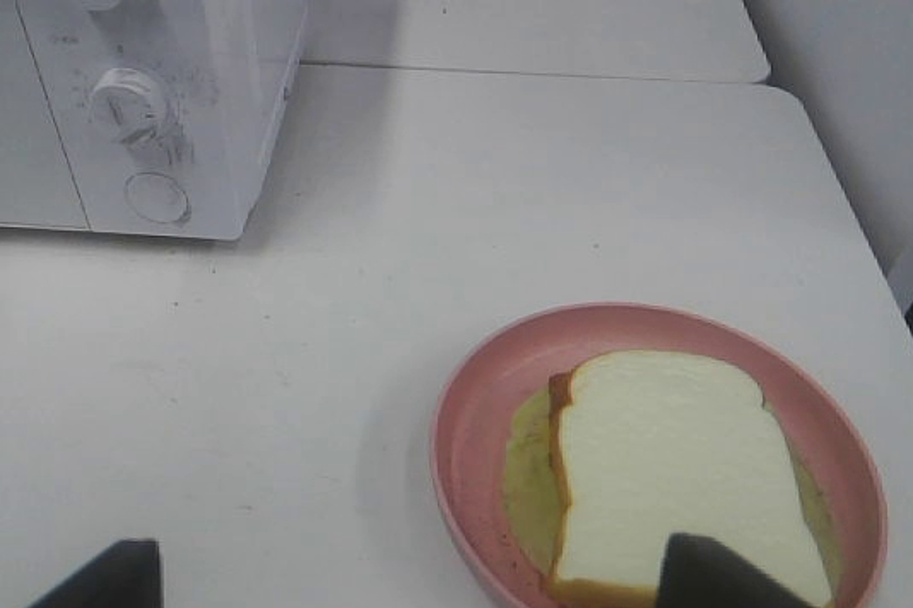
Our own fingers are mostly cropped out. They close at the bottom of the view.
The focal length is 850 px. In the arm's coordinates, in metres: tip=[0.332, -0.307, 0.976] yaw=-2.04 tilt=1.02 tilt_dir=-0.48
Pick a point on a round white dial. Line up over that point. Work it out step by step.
Round white dial: pixel (130, 103)
Going straight down, the gripper lands: below the picture
Gap right in the picture ≈ -0.132 m
Gap up in the picture ≈ 0.332 m
Picture right, in the arm's axes = (cos(yaw), sin(yaw)) = (cos(-2.04), sin(-2.04)) = (-0.452, -0.892)
Picture up, in the arm's axes = (-sin(yaw), cos(yaw)) = (0.892, -0.452)
Move = gap right * picture right + gap up * picture up = -0.132 * (-0.452, -0.892) + 0.332 * (0.892, -0.452) = (0.356, -0.032) m
Target = tip + move = (0.332, -0.307) + (0.356, -0.032) = (0.688, -0.339) m
Length of the move = sqrt(0.356^2 + (-0.032)^2) = 0.357 m
Already lined up (within 0.02 m)? 0.357 >= 0.02, so no
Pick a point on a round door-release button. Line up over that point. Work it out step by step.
Round door-release button: pixel (158, 197)
Going straight down, the gripper lands: below the picture
Gap right in the picture ≈ -0.135 m
Gap up in the picture ≈ 0.343 m
Picture right, in the arm's axes = (cos(yaw), sin(yaw)) = (cos(-2.04), sin(-2.04)) = (-0.452, -0.892)
Picture up, in the arm's axes = (-sin(yaw), cos(yaw)) = (0.892, -0.452)
Move = gap right * picture right + gap up * picture up = -0.135 * (-0.452, -0.892) + 0.343 * (0.892, -0.452) = (0.367, -0.035) m
Target = tip + move = (0.332, -0.307) + (0.367, -0.035) = (0.699, -0.342) m
Length of the move = sqrt(0.367^2 + (-0.035)^2) = 0.369 m
Already lined up (within 0.02 m)? 0.369 >= 0.02, so no
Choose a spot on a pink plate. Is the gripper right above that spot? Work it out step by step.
Pink plate: pixel (510, 366)
Going straight down, the gripper lands: below the picture
Gap right in the picture ≈ 0.067 m
Gap up in the picture ≈ 0.236 m
Picture right, in the arm's axes = (cos(yaw), sin(yaw)) = (cos(-2.04), sin(-2.04)) = (-0.452, -0.892)
Picture up, in the arm's axes = (-sin(yaw), cos(yaw)) = (0.892, -0.452)
Move = gap right * picture right + gap up * picture up = 0.067 * (-0.452, -0.892) + 0.236 * (0.892, -0.452) = (0.180, -0.166) m
Target = tip + move = (0.332, -0.307) + (0.180, -0.166) = (0.512, -0.473) m
Length of the move = sqrt(0.180^2 + (-0.166)^2) = 0.245 m
Lined up (within 0.02 m)? 0.245 >= 0.02, so no
